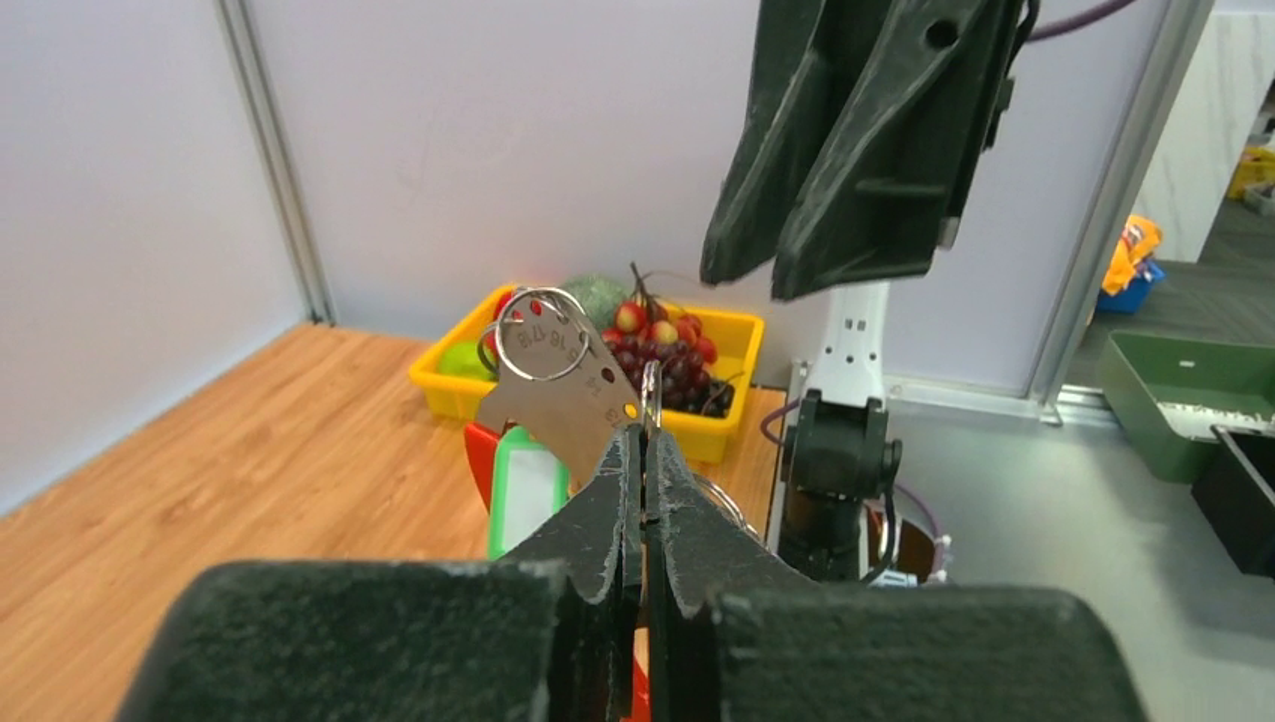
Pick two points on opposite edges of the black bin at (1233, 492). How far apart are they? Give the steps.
Physical span ≈ 11.8 cm
Edges: (1233, 429), (1233, 560)
Span in the image = 560 - 429 = 131 px
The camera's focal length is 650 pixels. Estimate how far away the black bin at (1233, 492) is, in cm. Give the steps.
Depth = focal length · physical span / span in the image = 650 · 11.8 / 131 = 58.5 cm
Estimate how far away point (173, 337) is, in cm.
78.1
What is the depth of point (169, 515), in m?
0.617
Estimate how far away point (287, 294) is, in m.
0.950
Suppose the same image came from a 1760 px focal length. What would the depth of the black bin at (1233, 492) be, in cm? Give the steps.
Depth = focal length · physical span / span in the image = 1760 · 11.8 / 131 = 158.5 cm
